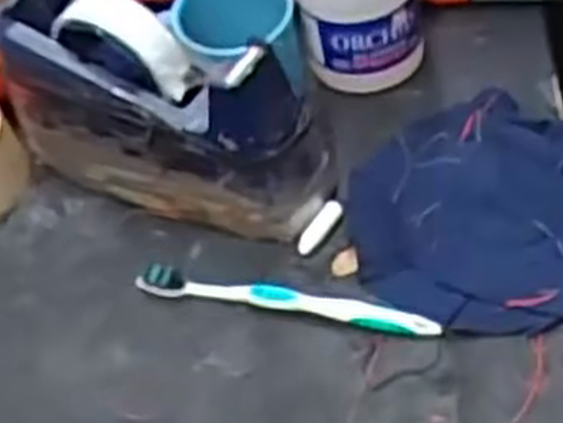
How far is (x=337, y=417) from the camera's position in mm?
561

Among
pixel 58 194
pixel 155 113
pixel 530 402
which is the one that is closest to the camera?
pixel 530 402

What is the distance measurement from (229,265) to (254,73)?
4.71 inches

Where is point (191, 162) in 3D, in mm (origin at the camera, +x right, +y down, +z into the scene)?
(-50, -28, 611)

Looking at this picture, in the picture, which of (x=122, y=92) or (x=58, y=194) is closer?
(x=122, y=92)

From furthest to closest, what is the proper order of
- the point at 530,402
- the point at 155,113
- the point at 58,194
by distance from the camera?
the point at 58,194
the point at 155,113
the point at 530,402

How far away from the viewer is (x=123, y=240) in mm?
664

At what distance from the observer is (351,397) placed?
22.26 inches

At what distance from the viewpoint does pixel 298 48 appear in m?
0.684

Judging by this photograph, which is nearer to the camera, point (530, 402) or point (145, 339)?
point (530, 402)

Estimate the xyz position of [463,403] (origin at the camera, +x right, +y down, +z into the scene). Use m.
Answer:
(0.095, 0.100, 0.544)

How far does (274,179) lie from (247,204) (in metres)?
0.026

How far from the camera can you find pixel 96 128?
63.5cm

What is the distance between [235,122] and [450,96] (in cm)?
20.2

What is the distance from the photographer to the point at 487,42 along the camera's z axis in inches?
28.77

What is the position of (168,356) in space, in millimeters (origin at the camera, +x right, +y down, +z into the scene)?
(-60, 79, 599)

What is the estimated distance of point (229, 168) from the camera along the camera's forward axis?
1.979 feet

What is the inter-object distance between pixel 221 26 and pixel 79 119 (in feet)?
0.398

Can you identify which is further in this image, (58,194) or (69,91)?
(58,194)

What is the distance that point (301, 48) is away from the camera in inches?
26.95

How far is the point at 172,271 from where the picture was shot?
62.6 cm

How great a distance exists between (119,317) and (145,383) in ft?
0.168

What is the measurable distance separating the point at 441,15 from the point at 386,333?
261mm
